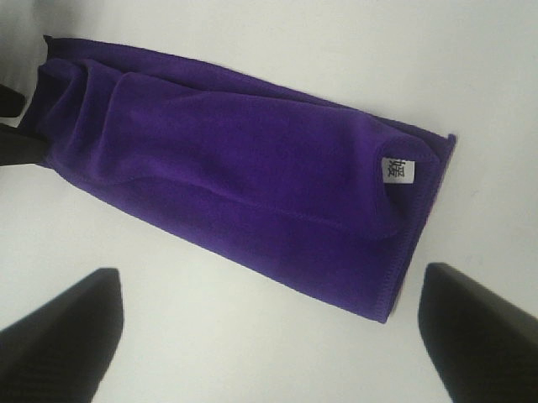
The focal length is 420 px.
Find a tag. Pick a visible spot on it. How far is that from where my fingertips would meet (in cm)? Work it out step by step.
Where the fingertips would meet: pixel (269, 296), depth ≈ 12.0 cm
Tag: pixel (398, 171), depth ≈ 25.6 cm
Ahead = object depth − fingertip depth = 25.6 − 12.0 = 13.6 cm
Right of the fingertips ≈ 7.8 cm
Down from the fingertips ≈ -4.1 cm
Total distance = √(ahead² + right² + down²) = √(13.6² + 7.8² + (-4.1)²) = 16.2 cm
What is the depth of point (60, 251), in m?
0.371
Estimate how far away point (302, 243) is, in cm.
27.1
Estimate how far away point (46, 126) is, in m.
0.355
